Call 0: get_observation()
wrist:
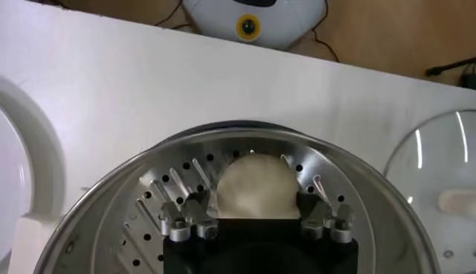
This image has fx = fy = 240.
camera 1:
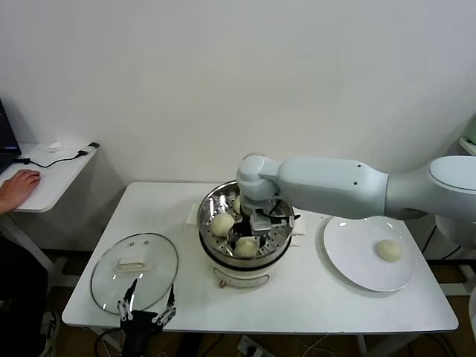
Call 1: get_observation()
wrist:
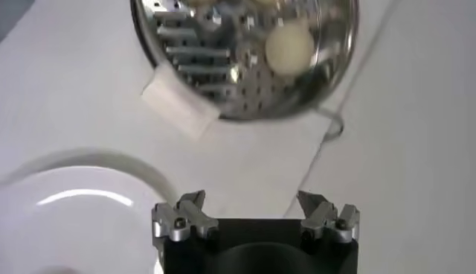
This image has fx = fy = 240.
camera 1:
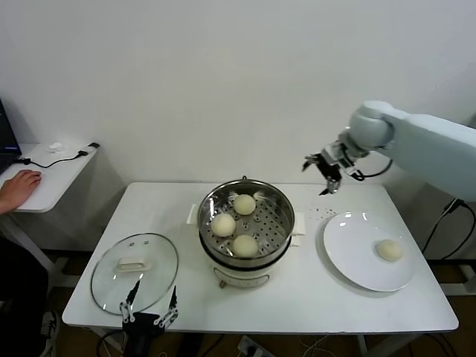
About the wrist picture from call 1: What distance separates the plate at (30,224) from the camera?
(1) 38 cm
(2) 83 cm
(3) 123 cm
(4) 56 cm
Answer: 1
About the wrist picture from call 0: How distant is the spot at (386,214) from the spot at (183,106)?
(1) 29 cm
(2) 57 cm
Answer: 1
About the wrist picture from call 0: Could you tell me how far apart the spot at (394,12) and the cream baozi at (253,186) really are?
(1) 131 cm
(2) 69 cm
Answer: 1
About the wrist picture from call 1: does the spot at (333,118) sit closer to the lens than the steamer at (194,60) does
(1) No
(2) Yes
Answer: 1
